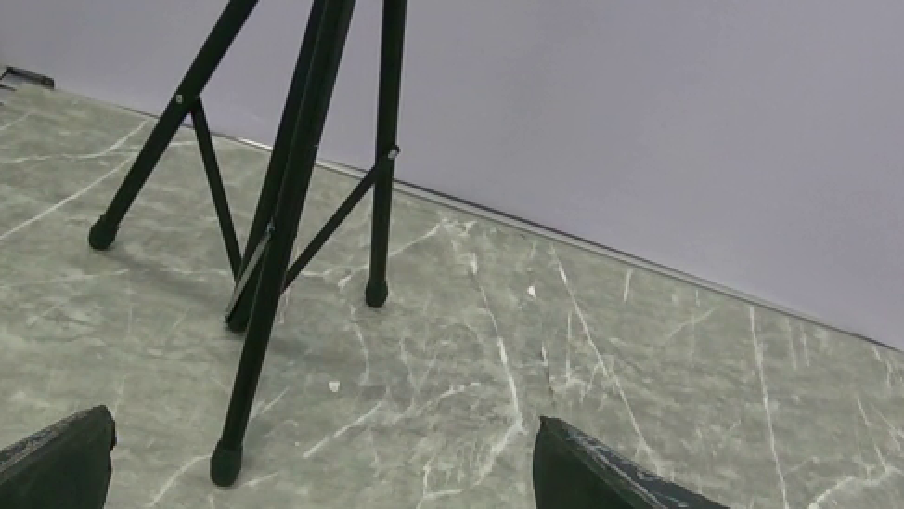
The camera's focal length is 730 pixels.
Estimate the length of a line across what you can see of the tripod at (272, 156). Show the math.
Actual span: about 17.0 cm
Endpoints: (172, 98), (389, 225)
Span in the image = sqrt((389 - 172)^2 + (225 - 98)^2) = 251 px
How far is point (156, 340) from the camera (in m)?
0.50
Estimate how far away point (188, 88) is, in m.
0.43
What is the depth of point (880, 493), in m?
0.63
